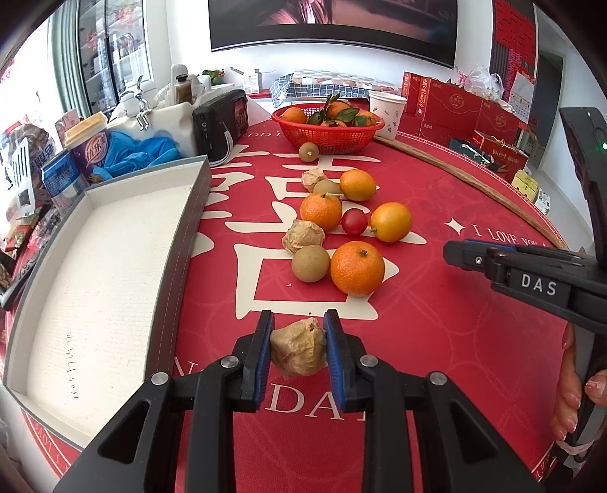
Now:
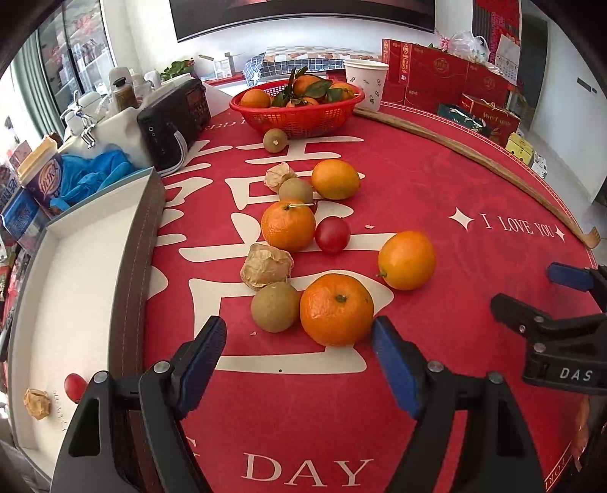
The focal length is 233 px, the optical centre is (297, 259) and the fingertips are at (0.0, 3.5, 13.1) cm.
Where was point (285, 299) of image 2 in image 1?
[321, 255]
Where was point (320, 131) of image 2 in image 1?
[346, 150]
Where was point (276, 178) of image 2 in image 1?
[312, 178]
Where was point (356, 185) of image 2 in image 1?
[373, 191]
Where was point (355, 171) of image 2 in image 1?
[373, 181]
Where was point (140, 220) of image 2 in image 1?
[194, 196]
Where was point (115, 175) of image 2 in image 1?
[164, 158]
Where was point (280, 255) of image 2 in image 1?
[317, 227]
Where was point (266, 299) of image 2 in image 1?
[306, 253]
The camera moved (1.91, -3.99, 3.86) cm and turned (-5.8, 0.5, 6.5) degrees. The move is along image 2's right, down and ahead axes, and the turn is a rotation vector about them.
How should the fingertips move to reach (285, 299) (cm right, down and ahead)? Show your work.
In image 1: (321, 255)
Lens distortion: small
Without the rotation = (321, 255) rotated by (5.8, -0.5, -6.5) degrees = (317, 229)
Shift in y = 229 − 299 = -70 px
Pixels from centre = 229 − 259 = -30 px
Depth = (focal length × move down − pixels from centre × move ahead) / shift = (233 × (-3.99) − (-30) × 3.86) / (-70) = (-929.67 − (-115.8)) / (-70) = -813.87 / (-70) = 11.6 cm
Right of the camera = (x − centre x) × depth / focal length = (285 − 297) × 11.6 / 233 = -0.6 cm
Down from the camera = (y − centre y) × depth / focal length = (299 − 259) × 11.6 / 233 = 2.0 cm
Offset = (right, down, depth) − fingertips = (-0.6, 2.0, 11.6) − (0.0, 3.5, 13.1) = (-0.6, -1.5, -1.5) cm
Would closing now pinch that exact spot? maybe
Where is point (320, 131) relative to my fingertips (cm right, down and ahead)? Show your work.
In image 1: (346, 150)
Lens distortion: noticeable, but triangulation still works here
Without the rotation = (346, 150) rotated by (5.8, -0.5, -6.5) degrees = (332, 115)
Shift in y = 115 − 131 = -16 px
Pixels from centre = 115 − 259 = -144 px
Depth = (focal length × move down − pixels from centre × move ahead) / shift = (233 × (-3.99) − (-144) × 3.86) / (-16) = (-929.67 − (-555.84)) / (-16) = -373.83 / (-16) = 23.4 cm
Right of the camera ≈ 2.6 cm
Down from the camera ≈ -14.4 cm
Offset = (right, down, depth) − fingertips = (2.6, -14.4, 23.4) − (0.0, 3.5, 13.1) = (2.6, -17.9, 10.3) cm
Would closing now pinch that exact spot? no
